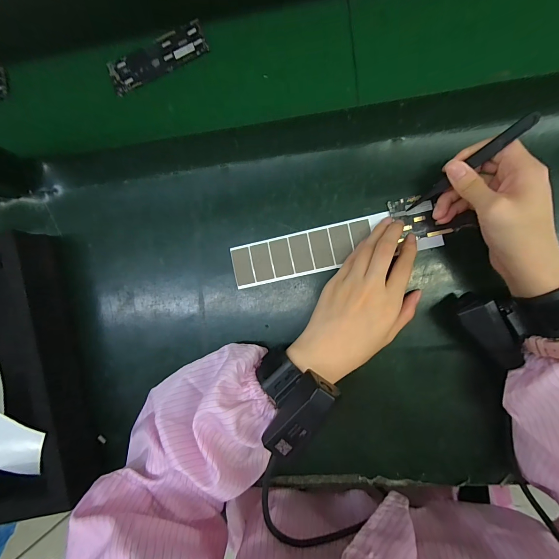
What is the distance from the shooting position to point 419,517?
10.88 inches

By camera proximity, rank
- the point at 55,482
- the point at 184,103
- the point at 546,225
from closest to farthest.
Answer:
the point at 546,225 < the point at 55,482 < the point at 184,103

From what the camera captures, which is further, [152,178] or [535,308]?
[152,178]

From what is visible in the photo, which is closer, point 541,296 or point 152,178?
point 541,296

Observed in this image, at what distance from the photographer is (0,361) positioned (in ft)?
1.162

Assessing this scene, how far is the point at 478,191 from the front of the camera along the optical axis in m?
0.246

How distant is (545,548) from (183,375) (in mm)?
304

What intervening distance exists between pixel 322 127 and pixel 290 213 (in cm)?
9.5

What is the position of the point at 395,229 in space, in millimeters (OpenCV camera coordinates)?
(111, -47, 287)

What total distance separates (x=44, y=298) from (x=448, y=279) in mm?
426

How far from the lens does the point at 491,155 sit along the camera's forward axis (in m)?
0.248

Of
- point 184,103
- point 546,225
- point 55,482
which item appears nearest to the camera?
point 546,225

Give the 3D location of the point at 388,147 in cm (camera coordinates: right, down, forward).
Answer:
(11.3, -13.7, 31.0)

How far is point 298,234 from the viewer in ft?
1.054

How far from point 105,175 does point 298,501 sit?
16.15 inches

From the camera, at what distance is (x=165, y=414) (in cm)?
27.8

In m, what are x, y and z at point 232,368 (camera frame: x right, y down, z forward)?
(-0.042, 0.081, 0.270)

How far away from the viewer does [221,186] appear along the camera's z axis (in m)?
0.334

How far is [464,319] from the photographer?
26.2cm

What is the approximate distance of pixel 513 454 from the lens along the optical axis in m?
0.272

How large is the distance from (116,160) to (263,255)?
0.205 m

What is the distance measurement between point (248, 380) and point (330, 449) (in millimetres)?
124

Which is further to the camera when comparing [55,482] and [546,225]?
[55,482]
